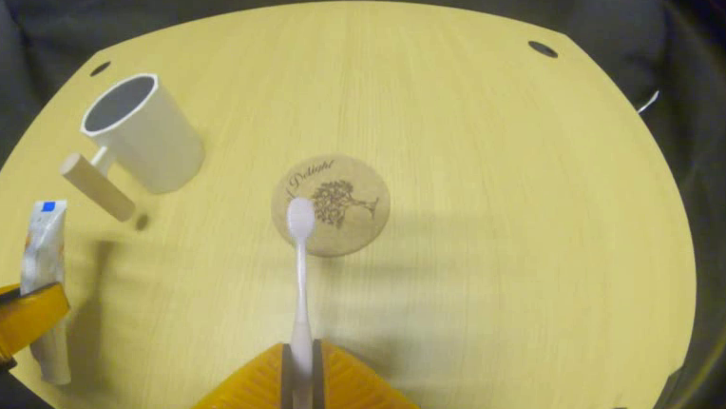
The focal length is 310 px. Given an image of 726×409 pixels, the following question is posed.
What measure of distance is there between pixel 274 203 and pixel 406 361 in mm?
146

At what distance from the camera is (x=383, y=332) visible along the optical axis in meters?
0.164

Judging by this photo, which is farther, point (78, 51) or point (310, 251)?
point (78, 51)

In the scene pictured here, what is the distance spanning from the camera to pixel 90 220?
19.6cm

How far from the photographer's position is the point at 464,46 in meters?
0.335

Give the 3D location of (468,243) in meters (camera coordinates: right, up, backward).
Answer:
(0.071, -0.028, -0.194)

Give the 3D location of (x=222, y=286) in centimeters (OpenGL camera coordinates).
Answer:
(-8.9, -6.0, -17.4)

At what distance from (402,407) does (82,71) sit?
30.88 inches

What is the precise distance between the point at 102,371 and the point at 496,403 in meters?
0.280

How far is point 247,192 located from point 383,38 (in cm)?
28.7

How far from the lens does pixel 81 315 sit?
0.490ft

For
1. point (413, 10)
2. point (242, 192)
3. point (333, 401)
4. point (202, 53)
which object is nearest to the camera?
point (333, 401)

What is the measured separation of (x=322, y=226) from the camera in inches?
7.65

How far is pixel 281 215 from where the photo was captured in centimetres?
19.9

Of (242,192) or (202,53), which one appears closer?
(242,192)

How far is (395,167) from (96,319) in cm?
27.1

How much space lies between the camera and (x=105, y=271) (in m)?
0.172

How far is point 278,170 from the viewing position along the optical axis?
22.1cm

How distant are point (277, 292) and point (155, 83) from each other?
0.597 ft

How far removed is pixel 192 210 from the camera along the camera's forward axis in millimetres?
203

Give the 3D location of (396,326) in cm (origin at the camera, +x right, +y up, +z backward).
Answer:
(2.3, -8.0, -16.6)

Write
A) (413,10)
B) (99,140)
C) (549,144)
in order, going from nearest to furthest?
1. (99,140)
2. (549,144)
3. (413,10)
